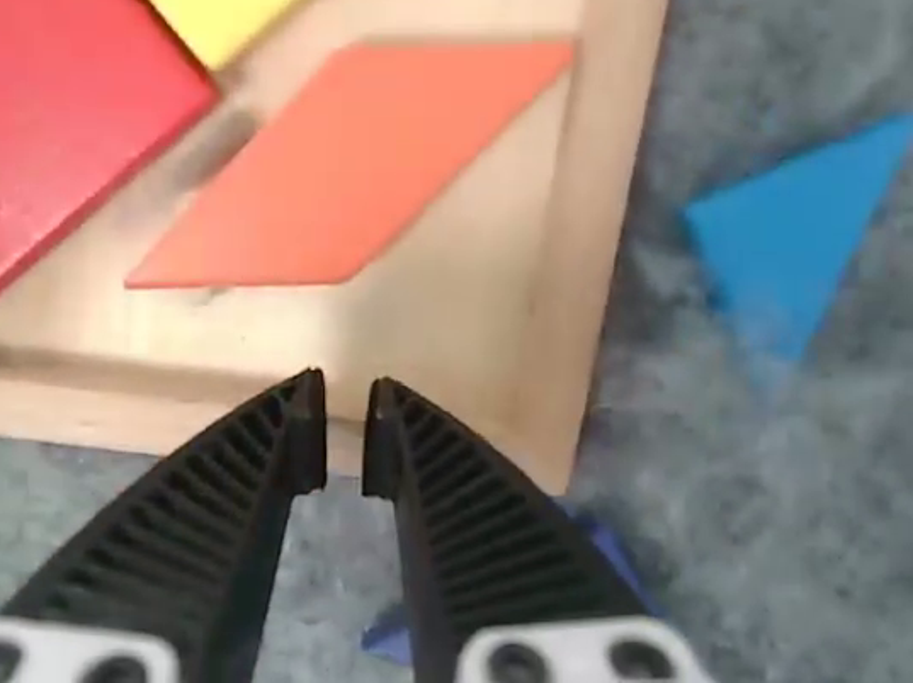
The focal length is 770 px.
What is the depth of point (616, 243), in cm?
11.7
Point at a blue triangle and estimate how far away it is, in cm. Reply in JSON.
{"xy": [794, 250], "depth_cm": 11.0}
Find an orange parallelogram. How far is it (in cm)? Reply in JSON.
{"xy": [354, 157], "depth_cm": 11.6}
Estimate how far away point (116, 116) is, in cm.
11.3
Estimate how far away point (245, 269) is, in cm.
12.1
